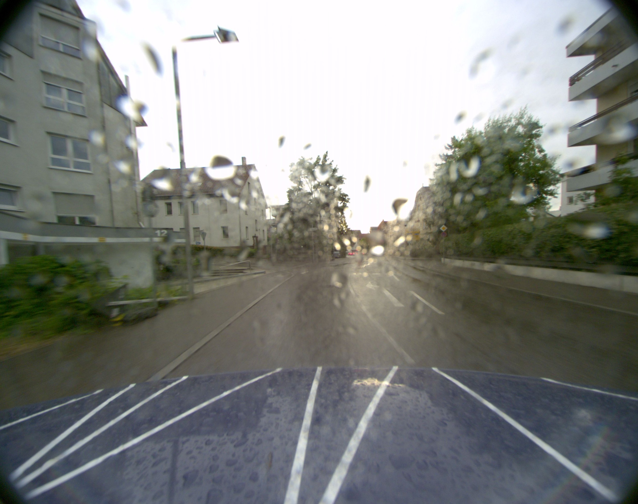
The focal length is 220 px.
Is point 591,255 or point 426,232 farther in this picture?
point 426,232

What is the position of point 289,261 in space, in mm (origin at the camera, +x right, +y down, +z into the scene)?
(-3552, 818, 25795)

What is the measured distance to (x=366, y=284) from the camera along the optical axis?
441 inches

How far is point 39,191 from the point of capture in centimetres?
1001

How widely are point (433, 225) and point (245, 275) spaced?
101 ft

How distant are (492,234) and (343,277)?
8.63 meters

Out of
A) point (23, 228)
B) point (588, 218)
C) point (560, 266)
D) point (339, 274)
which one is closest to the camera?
point (23, 228)

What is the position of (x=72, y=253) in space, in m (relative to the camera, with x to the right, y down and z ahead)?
(-10.98, -0.06, 9.93)

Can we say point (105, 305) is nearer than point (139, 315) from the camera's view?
Yes

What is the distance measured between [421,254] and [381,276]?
28088 millimetres

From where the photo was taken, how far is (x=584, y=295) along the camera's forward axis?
7181 millimetres

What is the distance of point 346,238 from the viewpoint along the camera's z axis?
5802cm

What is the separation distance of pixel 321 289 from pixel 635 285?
946 cm

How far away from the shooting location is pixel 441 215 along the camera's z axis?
31917 mm

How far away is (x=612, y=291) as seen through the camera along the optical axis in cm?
657

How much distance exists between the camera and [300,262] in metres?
26.3

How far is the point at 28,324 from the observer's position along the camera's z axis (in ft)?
15.0

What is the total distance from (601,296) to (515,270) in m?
3.67

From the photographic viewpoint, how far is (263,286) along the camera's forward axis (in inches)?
421

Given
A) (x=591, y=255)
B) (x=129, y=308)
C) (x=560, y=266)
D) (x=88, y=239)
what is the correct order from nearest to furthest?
(x=129, y=308), (x=591, y=255), (x=560, y=266), (x=88, y=239)

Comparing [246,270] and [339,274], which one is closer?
[339,274]

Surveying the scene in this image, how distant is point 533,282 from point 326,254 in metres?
26.0

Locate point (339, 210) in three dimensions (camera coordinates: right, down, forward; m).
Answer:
(2.53, -5.77, 29.10)
